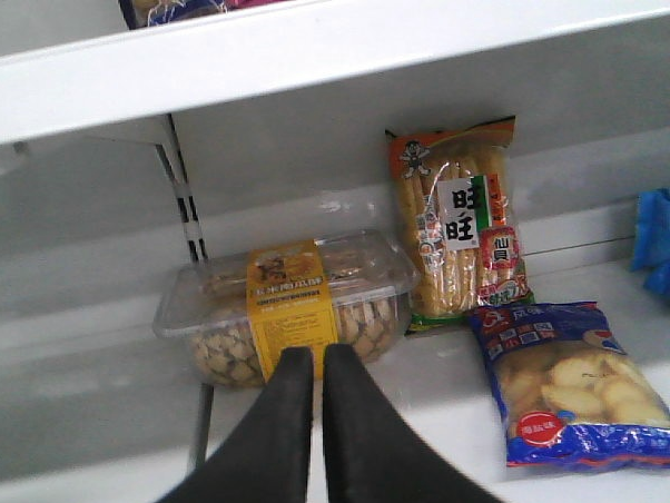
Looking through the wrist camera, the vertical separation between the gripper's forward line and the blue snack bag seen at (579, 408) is 16.3 cm down.
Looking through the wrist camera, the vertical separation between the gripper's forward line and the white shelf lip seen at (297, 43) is 6.9 cm up.
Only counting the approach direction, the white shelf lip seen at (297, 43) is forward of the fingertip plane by 11.7 cm.
